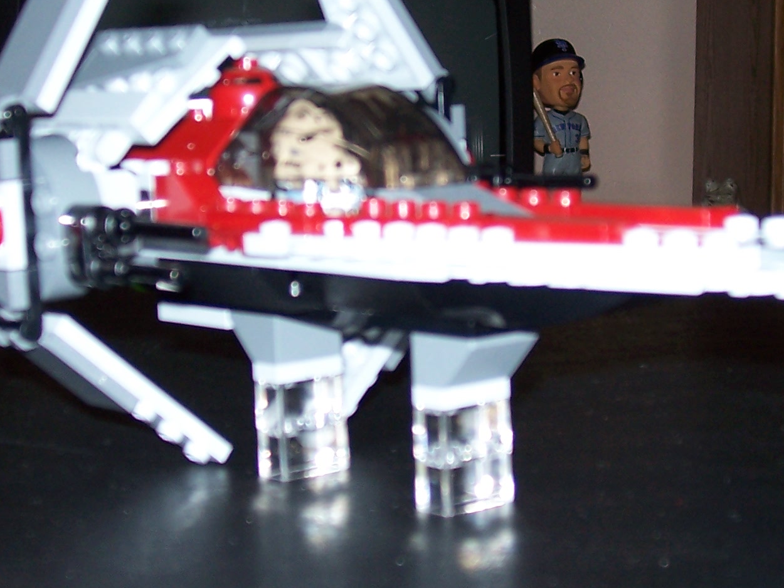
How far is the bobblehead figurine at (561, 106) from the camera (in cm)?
171.0
